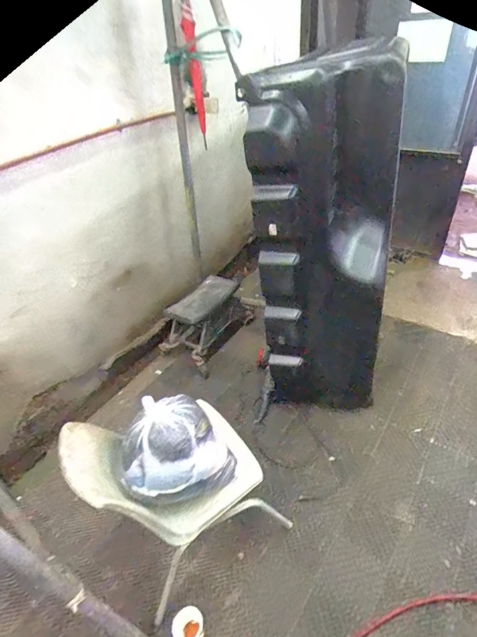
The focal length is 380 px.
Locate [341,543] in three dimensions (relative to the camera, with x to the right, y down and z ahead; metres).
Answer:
(0.402, 0.875, 1.461)

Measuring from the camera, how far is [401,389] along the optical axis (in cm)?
198.3

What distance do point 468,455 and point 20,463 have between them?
2233 mm

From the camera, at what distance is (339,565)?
140.0 centimetres

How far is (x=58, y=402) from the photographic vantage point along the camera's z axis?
6.970 feet

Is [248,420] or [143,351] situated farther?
[143,351]

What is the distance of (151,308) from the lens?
2.476m

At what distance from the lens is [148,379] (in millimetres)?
2234

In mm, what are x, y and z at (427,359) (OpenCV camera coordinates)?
(1101, 238, 2188)

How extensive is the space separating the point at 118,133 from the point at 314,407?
1.795 meters

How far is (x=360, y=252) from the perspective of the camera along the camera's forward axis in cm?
148.9

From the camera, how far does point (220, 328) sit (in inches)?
90.44

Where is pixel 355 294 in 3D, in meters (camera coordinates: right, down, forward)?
(0.511, -0.103, 1.647)

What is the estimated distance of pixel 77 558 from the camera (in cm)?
149.2

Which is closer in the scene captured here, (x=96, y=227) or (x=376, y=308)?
(x=376, y=308)

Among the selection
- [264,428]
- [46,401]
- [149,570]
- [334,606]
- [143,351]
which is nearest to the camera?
[334,606]

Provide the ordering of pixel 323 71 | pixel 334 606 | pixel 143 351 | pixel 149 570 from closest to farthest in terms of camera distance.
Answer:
pixel 323 71
pixel 334 606
pixel 149 570
pixel 143 351

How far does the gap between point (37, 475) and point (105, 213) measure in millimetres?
1468

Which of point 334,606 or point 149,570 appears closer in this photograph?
point 334,606

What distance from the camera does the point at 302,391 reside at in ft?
6.133

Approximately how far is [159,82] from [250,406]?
6.245 ft

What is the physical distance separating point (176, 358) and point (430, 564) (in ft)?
5.119

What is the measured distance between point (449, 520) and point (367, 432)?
0.462m
